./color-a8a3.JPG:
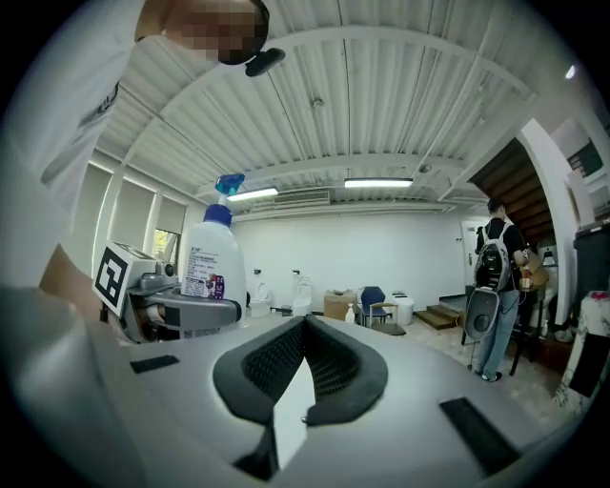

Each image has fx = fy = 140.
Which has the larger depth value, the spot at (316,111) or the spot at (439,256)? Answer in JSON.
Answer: {"answer": "spot at (439,256)"}
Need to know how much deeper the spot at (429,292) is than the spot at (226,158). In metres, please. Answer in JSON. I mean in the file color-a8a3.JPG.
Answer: {"answer_m": 0.72}
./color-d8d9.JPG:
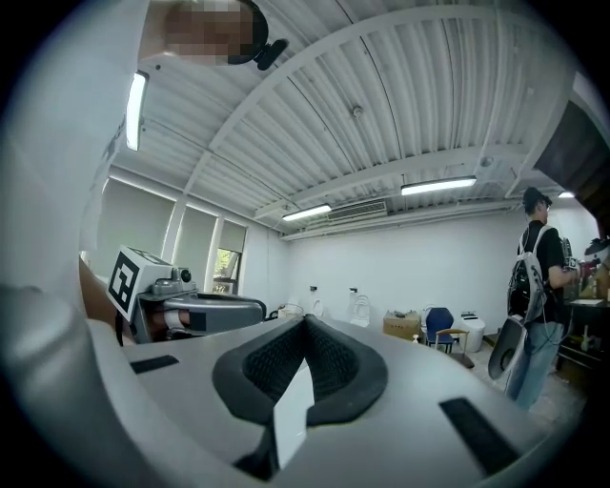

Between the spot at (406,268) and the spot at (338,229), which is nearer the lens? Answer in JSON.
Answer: {"answer": "spot at (406,268)"}
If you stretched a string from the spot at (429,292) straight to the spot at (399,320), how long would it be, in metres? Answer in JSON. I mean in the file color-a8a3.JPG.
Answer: {"answer_m": 1.22}
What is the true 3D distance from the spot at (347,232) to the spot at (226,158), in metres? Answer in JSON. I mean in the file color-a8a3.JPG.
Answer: {"answer_m": 2.93}
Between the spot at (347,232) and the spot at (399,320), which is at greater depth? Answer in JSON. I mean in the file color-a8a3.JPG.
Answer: {"answer": "spot at (347,232)"}
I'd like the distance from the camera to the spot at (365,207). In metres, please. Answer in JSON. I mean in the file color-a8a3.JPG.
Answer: {"answer_m": 3.01}
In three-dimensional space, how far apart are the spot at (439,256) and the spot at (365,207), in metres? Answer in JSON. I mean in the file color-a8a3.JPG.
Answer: {"answer_m": 2.27}
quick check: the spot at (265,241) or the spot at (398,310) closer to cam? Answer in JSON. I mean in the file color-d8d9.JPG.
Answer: {"answer": "spot at (398,310)"}
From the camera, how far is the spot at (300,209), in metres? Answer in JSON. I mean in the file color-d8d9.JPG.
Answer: {"answer_m": 3.03}
